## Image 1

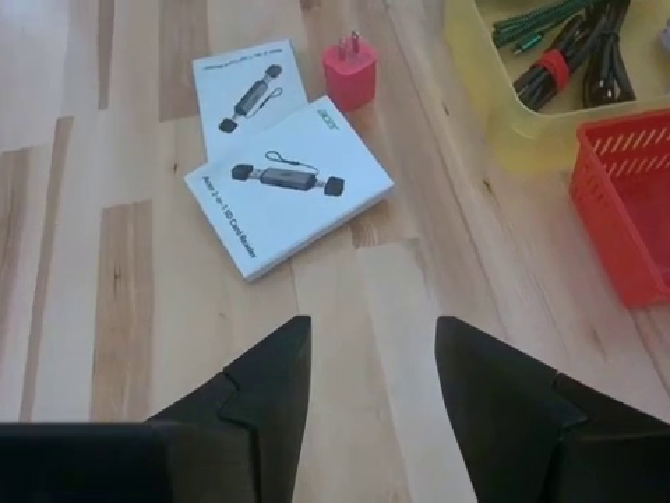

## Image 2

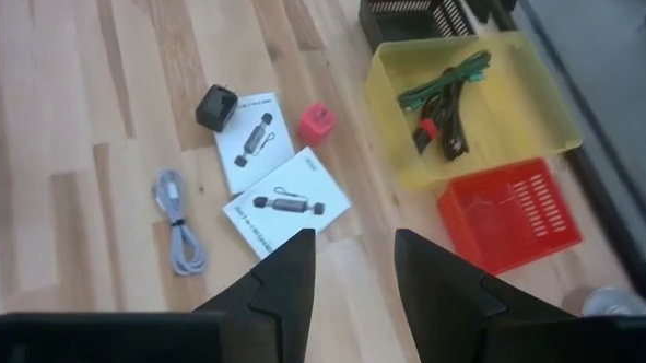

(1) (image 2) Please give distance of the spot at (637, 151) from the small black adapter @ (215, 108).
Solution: roughly 235 cm
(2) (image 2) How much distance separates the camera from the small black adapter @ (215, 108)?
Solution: roughly 38 cm
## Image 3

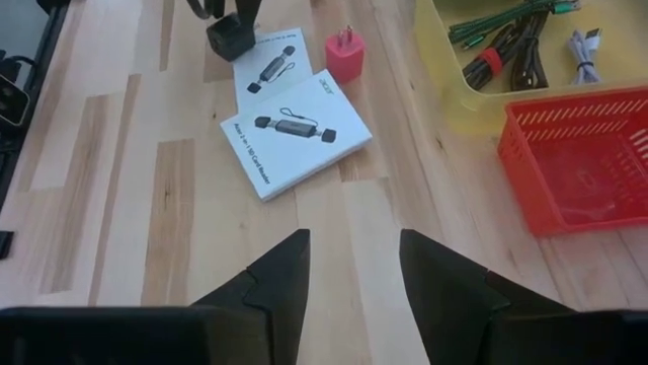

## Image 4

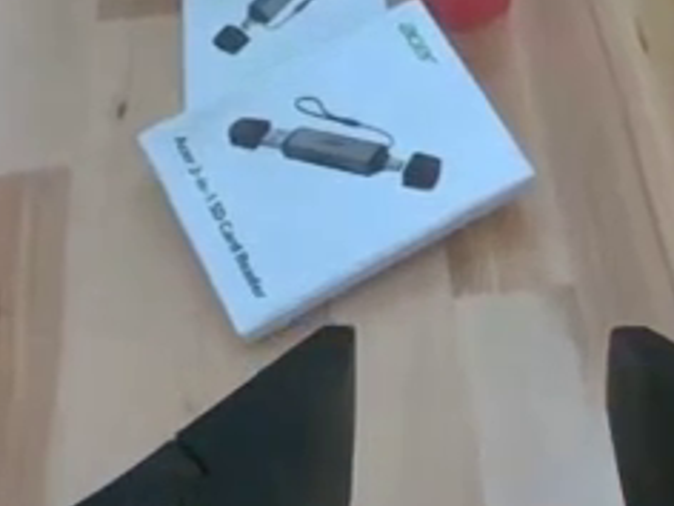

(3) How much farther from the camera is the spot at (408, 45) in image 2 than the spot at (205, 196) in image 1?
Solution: 15 cm
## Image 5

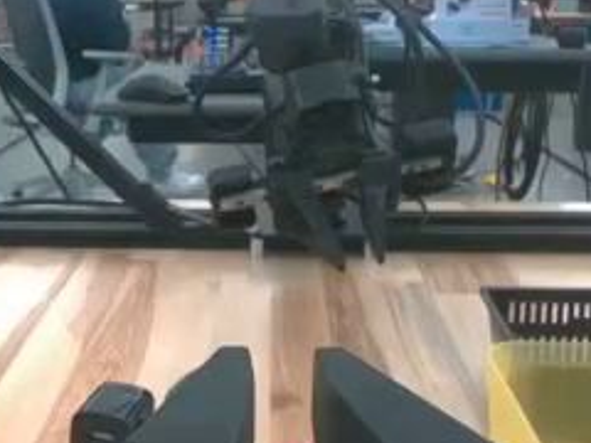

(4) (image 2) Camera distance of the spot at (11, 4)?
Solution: roughly 41 cm
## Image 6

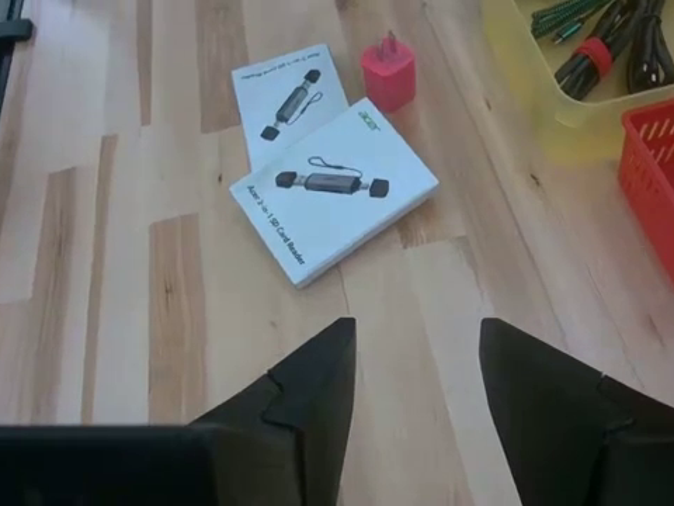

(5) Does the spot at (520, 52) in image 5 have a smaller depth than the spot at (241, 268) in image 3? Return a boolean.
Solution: false
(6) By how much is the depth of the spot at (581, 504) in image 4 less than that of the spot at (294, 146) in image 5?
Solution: 30 cm
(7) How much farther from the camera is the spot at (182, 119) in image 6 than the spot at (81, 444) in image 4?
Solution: 8 cm
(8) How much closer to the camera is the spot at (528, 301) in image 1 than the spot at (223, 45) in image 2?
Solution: 18 cm
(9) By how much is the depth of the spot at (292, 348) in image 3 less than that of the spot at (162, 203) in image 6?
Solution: 28 cm
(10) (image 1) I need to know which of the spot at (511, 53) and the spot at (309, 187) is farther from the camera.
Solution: the spot at (511, 53)
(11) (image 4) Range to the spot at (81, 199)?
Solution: roughly 36 cm
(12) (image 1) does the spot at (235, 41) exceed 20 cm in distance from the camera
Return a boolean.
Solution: true
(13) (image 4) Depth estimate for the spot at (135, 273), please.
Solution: roughly 34 cm
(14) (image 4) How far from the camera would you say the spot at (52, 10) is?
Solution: roughly 41 cm
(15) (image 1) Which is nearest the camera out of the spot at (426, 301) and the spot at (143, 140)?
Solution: the spot at (426, 301)
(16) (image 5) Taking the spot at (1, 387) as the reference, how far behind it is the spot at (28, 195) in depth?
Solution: roughly 39 cm
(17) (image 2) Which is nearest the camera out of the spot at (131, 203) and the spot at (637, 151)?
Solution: the spot at (131, 203)
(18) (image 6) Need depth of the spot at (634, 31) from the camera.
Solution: roughly 32 cm
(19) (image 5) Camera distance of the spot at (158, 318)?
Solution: roughly 61 cm
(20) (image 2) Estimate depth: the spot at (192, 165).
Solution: roughly 40 cm
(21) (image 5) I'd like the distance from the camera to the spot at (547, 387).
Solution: roughly 44 cm
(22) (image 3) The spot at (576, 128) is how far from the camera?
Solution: roughly 30 cm
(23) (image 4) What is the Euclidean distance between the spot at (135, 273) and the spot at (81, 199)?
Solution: roughly 4 cm
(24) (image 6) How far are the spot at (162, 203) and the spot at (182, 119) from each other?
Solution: roughly 8 cm
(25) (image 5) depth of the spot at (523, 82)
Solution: roughly 123 cm
